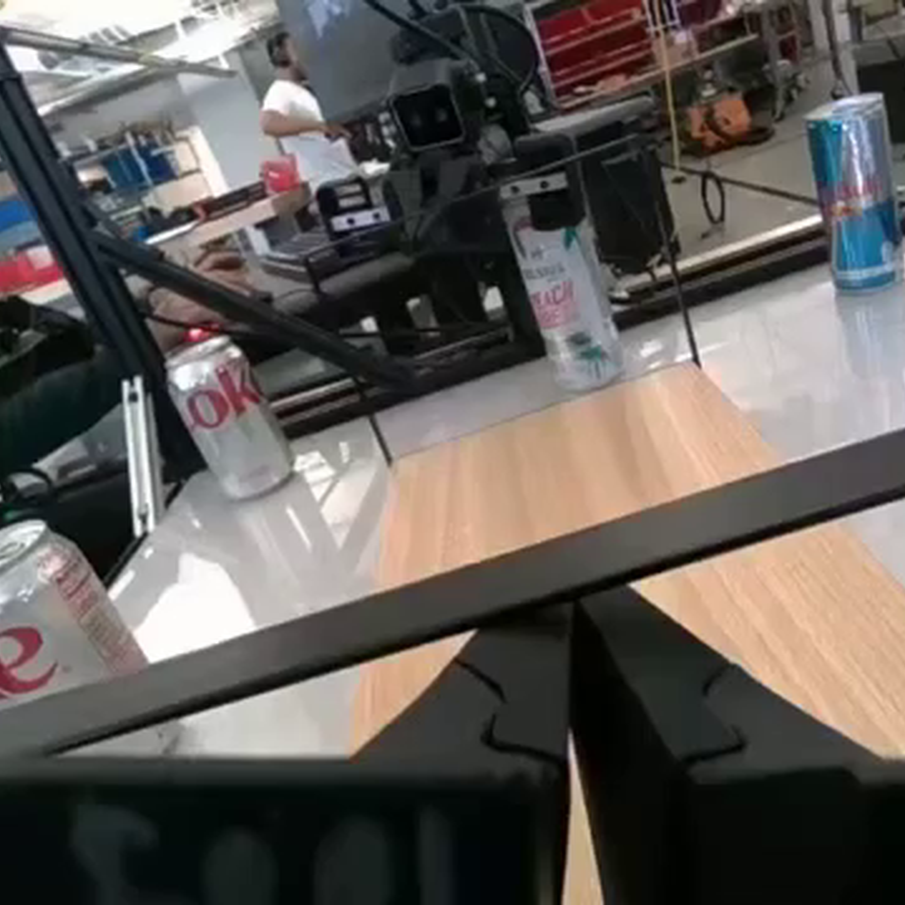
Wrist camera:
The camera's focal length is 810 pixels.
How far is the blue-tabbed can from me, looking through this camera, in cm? 58.2 cm
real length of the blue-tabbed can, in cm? 14.2 cm
